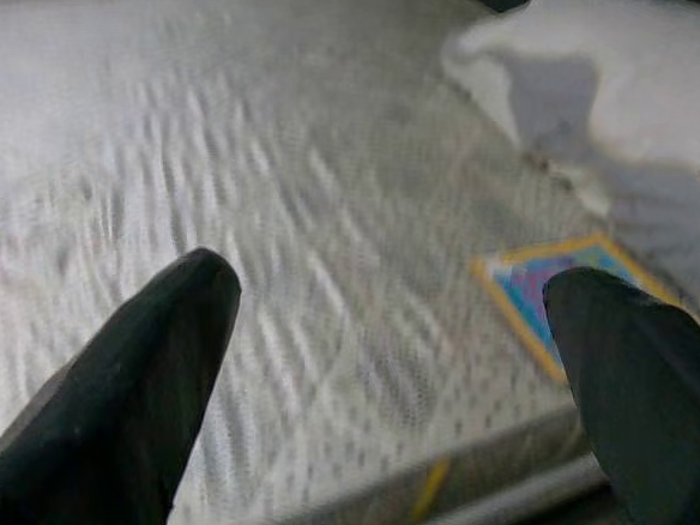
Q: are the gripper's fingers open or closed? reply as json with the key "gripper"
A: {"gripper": "open"}
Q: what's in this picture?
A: two dark gripper fingers are over a wrinkled, pale grey fabric surface like a mattress, with a colourful yellow-edged rectangle and a white, pillow-like thing on the right.
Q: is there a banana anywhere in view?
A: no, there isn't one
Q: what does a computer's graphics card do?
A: it works out the images that get shown on the screen.
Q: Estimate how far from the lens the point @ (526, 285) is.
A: around 20.9in
